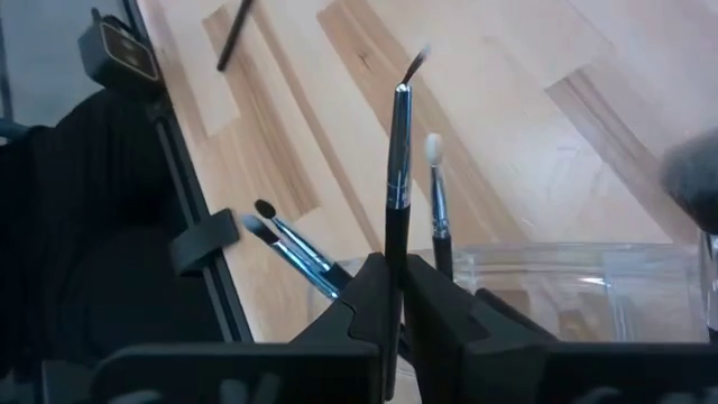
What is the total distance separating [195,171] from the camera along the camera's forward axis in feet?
0.938

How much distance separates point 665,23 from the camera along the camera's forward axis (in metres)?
0.198

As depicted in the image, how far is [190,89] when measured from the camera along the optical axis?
12.18 inches

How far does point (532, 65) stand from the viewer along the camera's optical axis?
217 millimetres

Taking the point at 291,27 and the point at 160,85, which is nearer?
the point at 291,27

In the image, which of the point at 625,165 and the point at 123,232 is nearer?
the point at 625,165

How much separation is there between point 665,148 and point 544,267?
8.6 centimetres

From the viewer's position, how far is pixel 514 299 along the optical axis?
0.193 meters

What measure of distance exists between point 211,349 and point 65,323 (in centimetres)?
66.7

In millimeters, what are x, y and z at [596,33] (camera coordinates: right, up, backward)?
(136, 99, -209)

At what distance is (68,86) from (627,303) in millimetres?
2511

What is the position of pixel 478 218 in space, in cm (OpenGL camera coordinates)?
(6.7, -0.8, -20.8)

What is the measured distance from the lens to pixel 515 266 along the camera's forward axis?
0.196 metres

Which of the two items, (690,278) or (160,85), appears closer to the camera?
(690,278)

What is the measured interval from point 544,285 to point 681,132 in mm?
104

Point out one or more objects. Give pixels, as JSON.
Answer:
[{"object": "makeup brush", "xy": [399, 157]}]

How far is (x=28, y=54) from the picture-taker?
2.120 m

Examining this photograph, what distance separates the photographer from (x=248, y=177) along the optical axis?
26.8 centimetres
